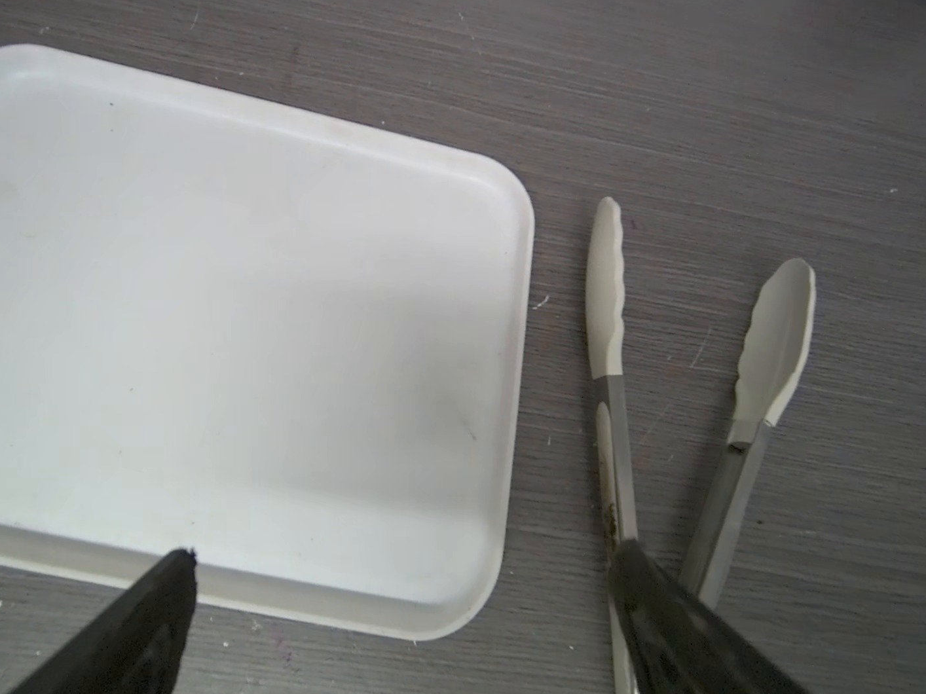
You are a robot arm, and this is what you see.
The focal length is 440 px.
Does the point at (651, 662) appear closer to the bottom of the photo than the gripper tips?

Yes.

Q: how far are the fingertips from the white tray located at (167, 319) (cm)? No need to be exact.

That's about 17 centimetres.

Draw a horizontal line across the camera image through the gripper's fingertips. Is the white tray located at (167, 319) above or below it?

The white tray located at (167, 319) appears above the gripper's fingertips in the camera image.

